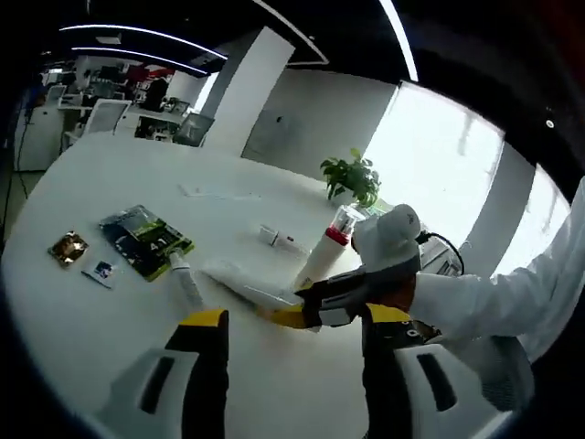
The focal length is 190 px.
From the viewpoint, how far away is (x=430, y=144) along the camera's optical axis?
1953mm

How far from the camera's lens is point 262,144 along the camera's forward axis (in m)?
3.602

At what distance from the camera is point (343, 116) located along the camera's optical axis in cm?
263.8

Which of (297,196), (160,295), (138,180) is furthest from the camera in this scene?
(297,196)

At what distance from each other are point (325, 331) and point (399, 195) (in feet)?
8.043

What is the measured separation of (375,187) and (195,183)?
0.956 metres

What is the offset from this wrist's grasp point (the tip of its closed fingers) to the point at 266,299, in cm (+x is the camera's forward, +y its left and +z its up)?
(11.2, 3.7, -5.6)

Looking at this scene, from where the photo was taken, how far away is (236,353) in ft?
0.551

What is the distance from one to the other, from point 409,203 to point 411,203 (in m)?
0.038

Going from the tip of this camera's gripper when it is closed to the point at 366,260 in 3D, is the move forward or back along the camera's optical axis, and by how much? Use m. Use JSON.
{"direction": "forward", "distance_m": 0.060}

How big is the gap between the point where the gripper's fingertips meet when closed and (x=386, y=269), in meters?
0.104

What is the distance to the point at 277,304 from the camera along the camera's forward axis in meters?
0.230

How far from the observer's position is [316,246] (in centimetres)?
28.8

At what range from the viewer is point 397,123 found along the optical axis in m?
2.214

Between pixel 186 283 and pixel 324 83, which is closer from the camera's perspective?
pixel 186 283

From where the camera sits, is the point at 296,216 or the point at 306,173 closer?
the point at 296,216

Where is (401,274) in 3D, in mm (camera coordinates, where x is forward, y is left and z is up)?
(170, -108, -57)

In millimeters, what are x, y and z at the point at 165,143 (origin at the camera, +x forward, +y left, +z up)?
(728, 639, 369)

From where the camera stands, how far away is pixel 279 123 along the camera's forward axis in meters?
3.373

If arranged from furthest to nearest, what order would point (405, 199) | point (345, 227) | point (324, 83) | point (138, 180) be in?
point (324, 83) → point (405, 199) → point (138, 180) → point (345, 227)

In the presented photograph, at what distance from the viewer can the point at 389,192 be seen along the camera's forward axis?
2347 millimetres

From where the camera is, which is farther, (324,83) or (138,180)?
(324,83)

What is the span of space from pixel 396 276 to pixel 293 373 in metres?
0.163

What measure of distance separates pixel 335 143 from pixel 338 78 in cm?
131.3

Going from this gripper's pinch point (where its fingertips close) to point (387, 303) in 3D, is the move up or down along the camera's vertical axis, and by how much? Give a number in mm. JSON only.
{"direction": "down", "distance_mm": 41}

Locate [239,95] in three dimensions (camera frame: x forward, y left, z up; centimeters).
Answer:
(232.8, 83.4, 181.6)

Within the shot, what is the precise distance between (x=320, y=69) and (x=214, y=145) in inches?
96.92
